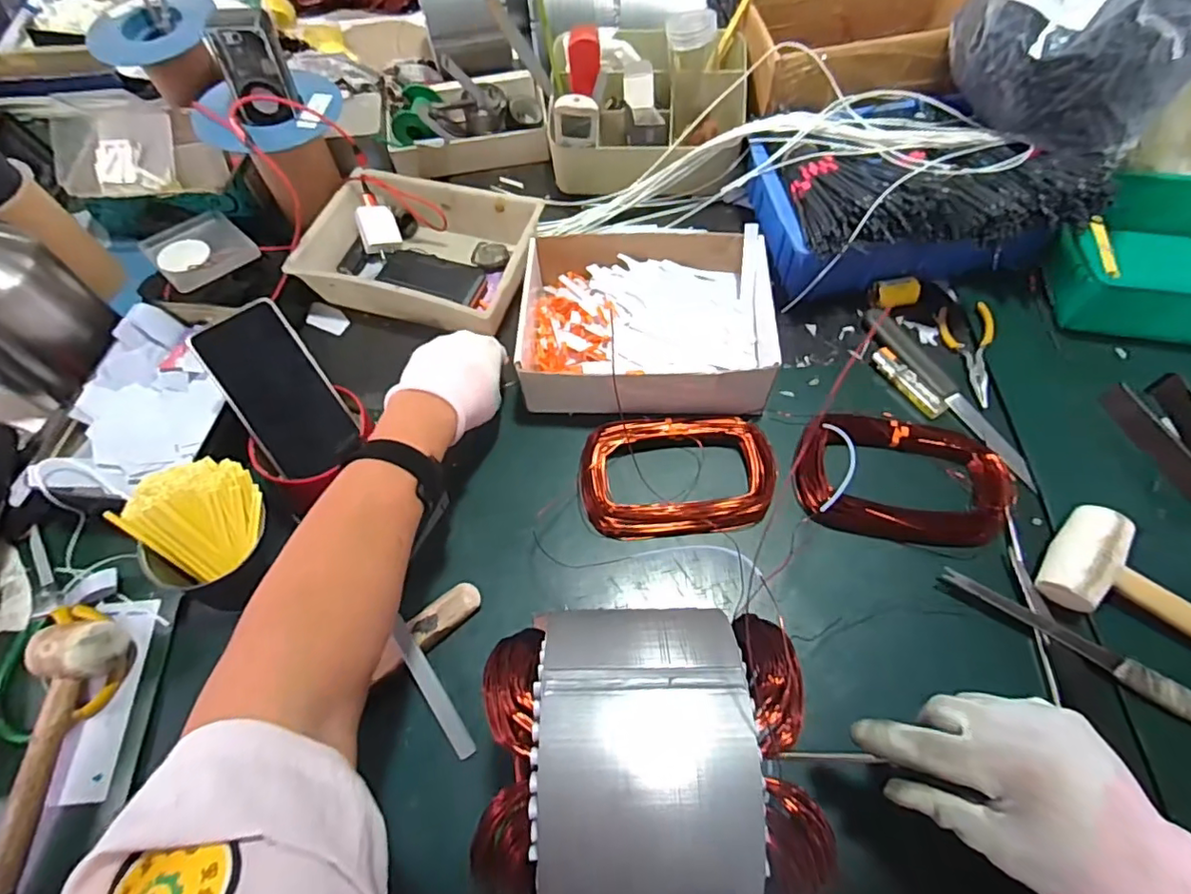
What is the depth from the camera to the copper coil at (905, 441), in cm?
52.9
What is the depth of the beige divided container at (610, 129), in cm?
69.4
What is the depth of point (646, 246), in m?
0.555
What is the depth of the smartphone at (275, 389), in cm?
51.6
